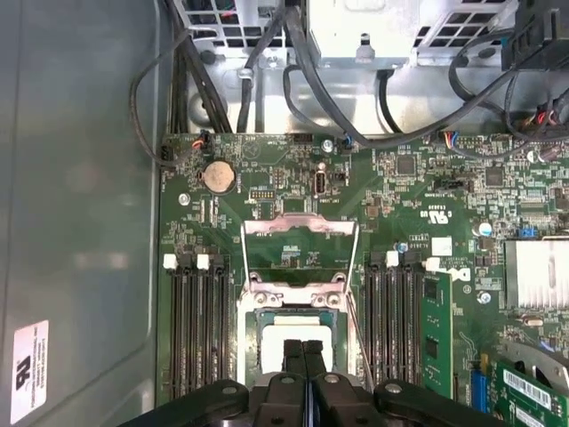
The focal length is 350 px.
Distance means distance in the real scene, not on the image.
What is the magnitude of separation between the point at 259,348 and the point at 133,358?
0.074m

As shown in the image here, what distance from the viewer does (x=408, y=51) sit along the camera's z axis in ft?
0.504

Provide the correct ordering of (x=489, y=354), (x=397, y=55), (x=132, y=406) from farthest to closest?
1. (x=489, y=354)
2. (x=132, y=406)
3. (x=397, y=55)

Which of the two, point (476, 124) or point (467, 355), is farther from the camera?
point (476, 124)

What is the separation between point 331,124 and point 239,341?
0.516ft

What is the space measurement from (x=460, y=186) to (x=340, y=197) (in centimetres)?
7.5

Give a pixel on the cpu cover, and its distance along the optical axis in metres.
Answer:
[300,225], 0.221 metres

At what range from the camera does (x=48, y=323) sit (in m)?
0.128

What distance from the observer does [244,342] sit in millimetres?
224

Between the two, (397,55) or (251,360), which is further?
(251,360)

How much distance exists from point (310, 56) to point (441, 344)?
0.558ft

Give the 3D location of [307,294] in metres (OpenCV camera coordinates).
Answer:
(0.015, 0.048, 0.220)

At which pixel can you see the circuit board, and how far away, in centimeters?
[268,190], 23.2 centimeters

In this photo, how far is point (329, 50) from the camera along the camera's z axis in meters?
0.154

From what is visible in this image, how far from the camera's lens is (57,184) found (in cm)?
12.8

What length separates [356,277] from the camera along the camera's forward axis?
8.94 inches

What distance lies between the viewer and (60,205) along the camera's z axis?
0.131 m

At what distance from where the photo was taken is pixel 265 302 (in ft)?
0.729

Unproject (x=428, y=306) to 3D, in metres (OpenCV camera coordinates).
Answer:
(0.088, 0.053, 0.210)
